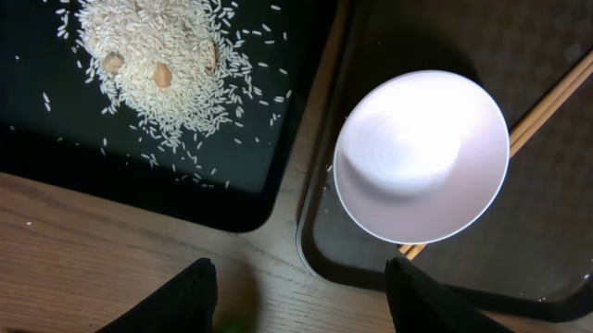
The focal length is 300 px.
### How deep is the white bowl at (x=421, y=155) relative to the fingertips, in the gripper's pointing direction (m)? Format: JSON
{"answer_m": 0.149}

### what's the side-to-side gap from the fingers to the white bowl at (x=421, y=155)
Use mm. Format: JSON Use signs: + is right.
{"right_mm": 98}

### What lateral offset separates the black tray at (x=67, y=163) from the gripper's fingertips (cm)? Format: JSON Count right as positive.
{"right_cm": -18.4}

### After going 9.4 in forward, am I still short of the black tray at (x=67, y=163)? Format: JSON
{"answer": false}

